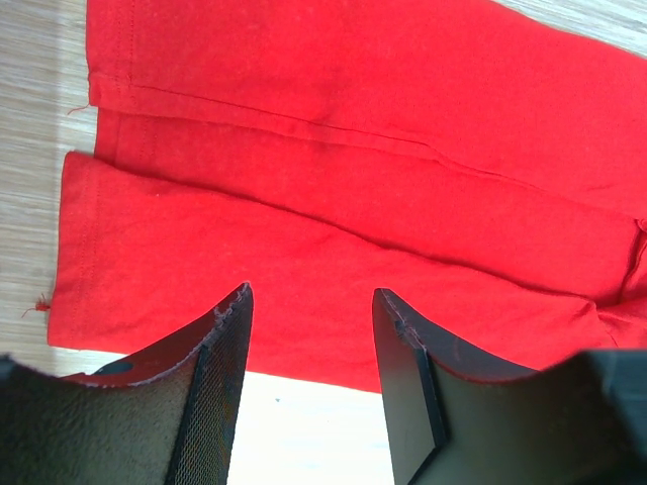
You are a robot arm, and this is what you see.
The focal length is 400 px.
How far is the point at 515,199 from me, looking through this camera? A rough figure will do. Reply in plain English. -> The picture puts the point at 515,199 at a depth of 27cm.
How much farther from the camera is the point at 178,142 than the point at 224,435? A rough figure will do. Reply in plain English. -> The additional distance from the camera to the point at 178,142, beyond the point at 224,435, is 12cm.
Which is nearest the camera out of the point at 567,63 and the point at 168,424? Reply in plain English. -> The nearer to the camera, of the point at 567,63 and the point at 168,424, is the point at 168,424.
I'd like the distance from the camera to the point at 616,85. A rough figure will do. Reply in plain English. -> Seen from the camera, the point at 616,85 lies at a depth of 25cm.
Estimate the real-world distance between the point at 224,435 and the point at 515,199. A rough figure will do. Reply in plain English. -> Straight-line distance, the point at 224,435 to the point at 515,199: 24cm.
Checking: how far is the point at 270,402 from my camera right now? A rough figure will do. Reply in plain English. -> The depth of the point at 270,402 is 28cm.
